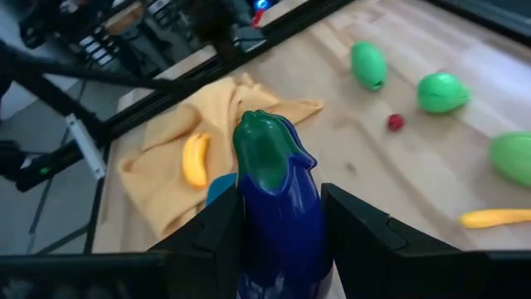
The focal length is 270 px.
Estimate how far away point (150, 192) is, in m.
0.43
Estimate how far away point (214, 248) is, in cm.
6.0
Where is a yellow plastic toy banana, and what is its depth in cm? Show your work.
Location: (196, 145)
Opposite edges: (193, 186), (197, 133)
Size in the image = √((197 - 193)² + (186 - 133)²) = 53 px
Physical size ≈ 8.8 cm
Distance = focal length · physical size / size in the image = 270 · 8.8 / 53 = 44.8 cm
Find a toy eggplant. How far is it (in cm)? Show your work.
Location: (286, 257)
Opposite edges: (244, 206), (321, 203)
Size in the image = √((321 - 244)² + (206 - 203)²) = 77 px
Physical size ≈ 2.6 cm
Distance = focal length · physical size / size in the image = 270 · 2.6 / 77 = 9.1 cm
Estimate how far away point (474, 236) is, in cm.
25.5
